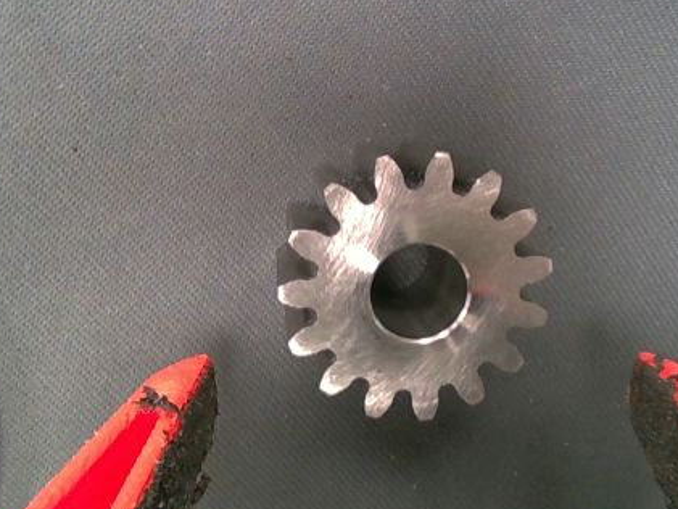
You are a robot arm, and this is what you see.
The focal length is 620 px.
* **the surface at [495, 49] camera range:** 108mm
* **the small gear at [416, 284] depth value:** 114mm
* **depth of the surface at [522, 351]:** 124mm
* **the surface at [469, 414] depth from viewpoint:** 126mm
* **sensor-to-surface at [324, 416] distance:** 123mm
